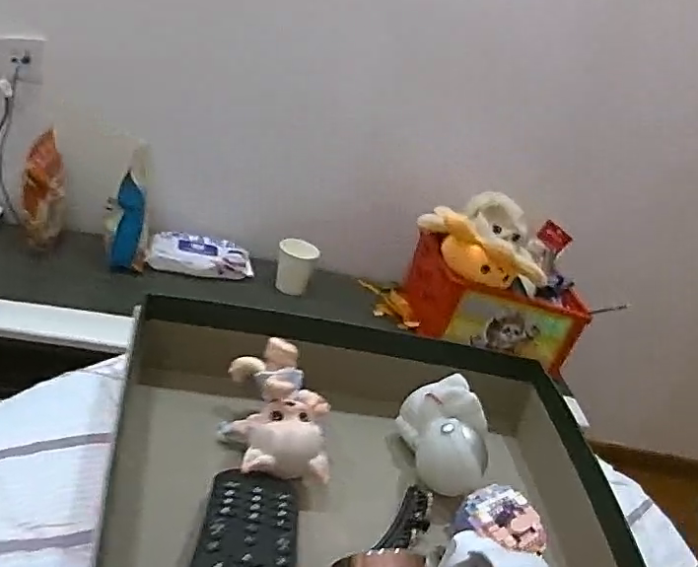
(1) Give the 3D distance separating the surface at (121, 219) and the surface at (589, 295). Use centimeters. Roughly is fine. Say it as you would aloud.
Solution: One hundred eight centimetres
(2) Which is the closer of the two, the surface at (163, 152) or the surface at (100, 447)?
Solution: The surface at (100, 447)
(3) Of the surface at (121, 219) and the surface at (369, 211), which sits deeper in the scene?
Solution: The surface at (369, 211)
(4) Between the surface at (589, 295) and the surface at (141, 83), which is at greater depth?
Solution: The surface at (589, 295)
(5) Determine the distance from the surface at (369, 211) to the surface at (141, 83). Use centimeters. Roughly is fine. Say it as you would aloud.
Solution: Fifty-one centimetres
